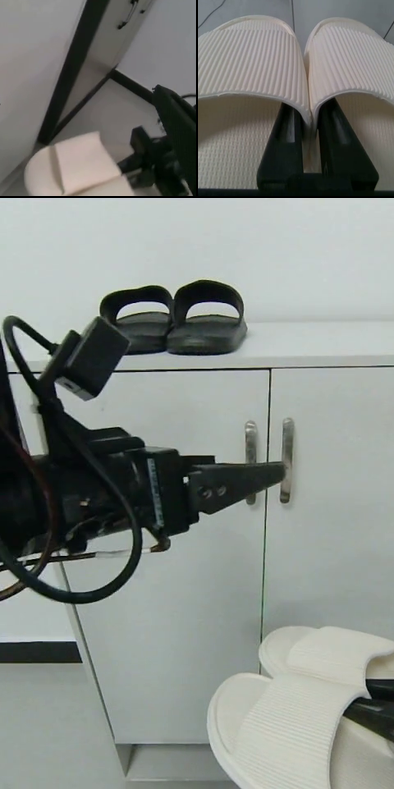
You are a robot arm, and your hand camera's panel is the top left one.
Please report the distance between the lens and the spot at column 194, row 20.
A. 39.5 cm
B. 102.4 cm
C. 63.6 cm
B

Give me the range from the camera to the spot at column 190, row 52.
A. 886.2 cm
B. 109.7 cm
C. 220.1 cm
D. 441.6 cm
B

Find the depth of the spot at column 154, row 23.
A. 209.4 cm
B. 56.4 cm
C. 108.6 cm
C

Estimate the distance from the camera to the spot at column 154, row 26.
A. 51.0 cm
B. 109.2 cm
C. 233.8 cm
B

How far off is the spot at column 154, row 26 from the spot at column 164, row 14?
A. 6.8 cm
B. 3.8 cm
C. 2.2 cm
A

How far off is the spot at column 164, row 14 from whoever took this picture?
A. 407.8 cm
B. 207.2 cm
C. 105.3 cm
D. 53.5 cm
C

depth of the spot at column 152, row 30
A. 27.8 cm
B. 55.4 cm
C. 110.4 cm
C

